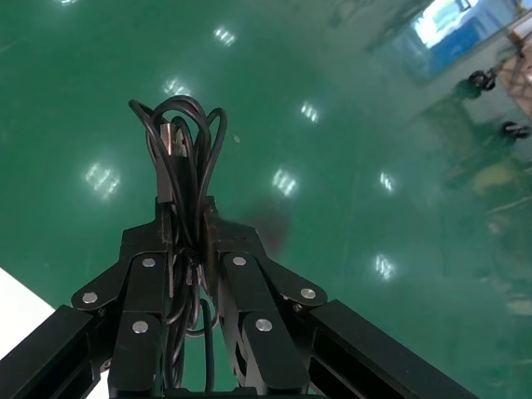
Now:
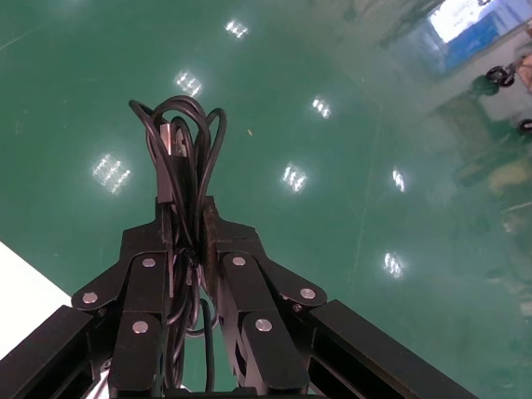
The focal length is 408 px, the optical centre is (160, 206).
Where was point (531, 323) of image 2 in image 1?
[518, 323]
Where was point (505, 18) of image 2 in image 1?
[485, 23]
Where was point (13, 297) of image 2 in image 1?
[0, 311]
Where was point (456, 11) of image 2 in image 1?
[439, 17]
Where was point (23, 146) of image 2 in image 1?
[9, 157]
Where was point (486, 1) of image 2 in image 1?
[467, 7]
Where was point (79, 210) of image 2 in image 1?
[67, 220]
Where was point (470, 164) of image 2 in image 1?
[455, 166]
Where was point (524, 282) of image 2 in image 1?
[510, 281]
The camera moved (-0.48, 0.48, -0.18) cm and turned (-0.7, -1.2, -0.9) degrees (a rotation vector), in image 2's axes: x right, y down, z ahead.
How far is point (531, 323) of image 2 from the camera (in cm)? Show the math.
Match in image 1: (518, 323)
Lens distortion: small
With the camera's turn undone = (518, 323) rotated by (0.7, 1.2, 0.9) degrees = (530, 326)
Shift in y = 326 − 323 = 3 px, too small to triangulate
Depth ≈ 121.2 cm
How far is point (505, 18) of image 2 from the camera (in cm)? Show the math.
Match in image 1: (485, 23)
Lens distortion: small
With the camera's turn undone = (485, 23) rotated by (0.7, 1.2, 0.9) degrees = (504, 19)
Shift in x = 504 − 505 = -1 px, too small to triangulate
Depth ≈ 234.6 cm
